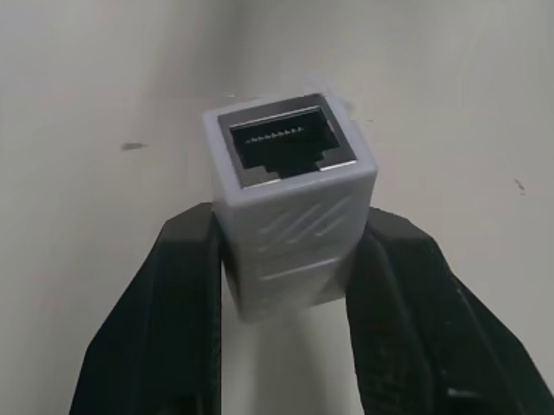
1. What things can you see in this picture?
A white network coupler with a metal-rimmed socket, two black gripper fingers, and a pale surface with a few dark marks.
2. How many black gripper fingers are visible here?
Two fingers
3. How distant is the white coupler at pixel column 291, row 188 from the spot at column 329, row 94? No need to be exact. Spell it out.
two centimetres
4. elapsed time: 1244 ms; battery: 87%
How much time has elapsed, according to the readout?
The elapsed time is 1244 ms.
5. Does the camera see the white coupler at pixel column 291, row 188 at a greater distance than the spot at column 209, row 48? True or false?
false
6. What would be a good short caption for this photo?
Gripper holding a white network coupler
